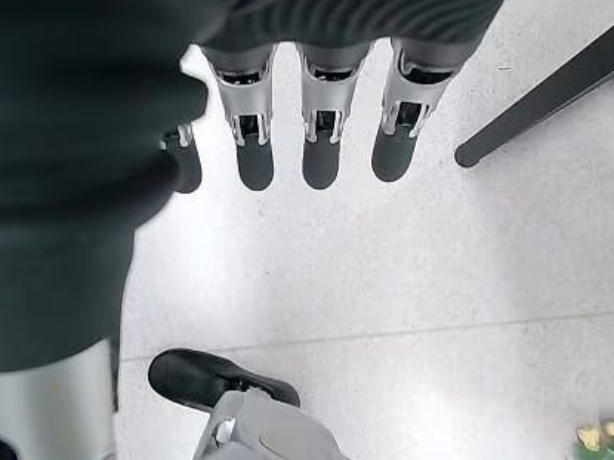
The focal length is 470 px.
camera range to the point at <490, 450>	60.2 centimetres
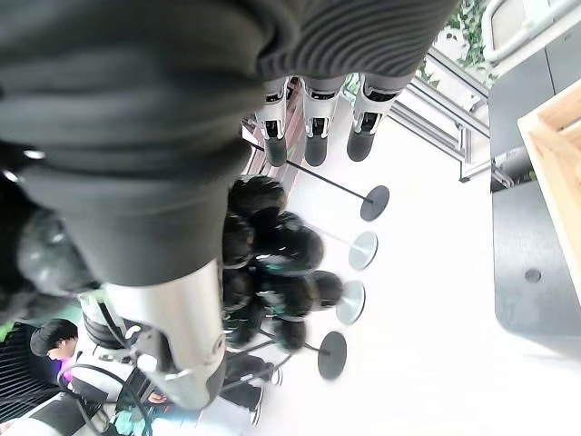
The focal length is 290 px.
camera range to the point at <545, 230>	51.2 centimetres
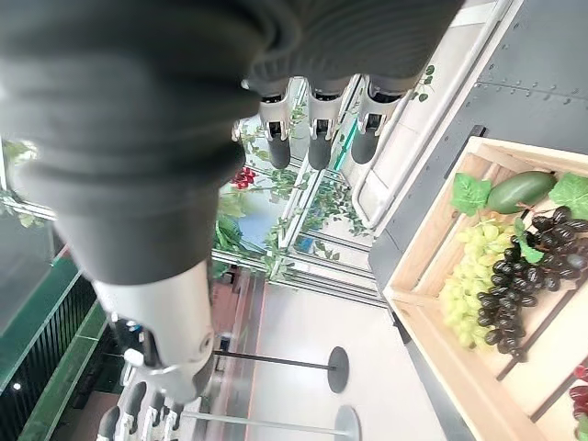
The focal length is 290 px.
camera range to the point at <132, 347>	7.8 centimetres
